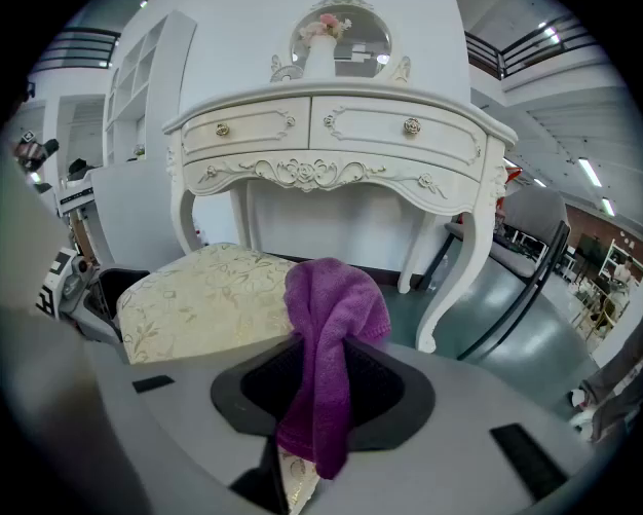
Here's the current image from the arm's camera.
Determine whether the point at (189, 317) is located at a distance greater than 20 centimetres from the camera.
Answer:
No.
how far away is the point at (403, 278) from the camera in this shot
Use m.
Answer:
The z-distance from the camera to the point at (403, 278) is 0.770 metres.
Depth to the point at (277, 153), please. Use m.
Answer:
Measured from the camera, the point at (277, 153) is 0.303 metres away.
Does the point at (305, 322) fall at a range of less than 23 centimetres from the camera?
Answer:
Yes.
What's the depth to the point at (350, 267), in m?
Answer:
Relative to the camera, the point at (350, 267) sits at a depth of 0.131 metres.
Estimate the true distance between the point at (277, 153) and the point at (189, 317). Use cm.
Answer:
The distance of the point at (277, 153) from the point at (189, 317) is about 34.5 centimetres.
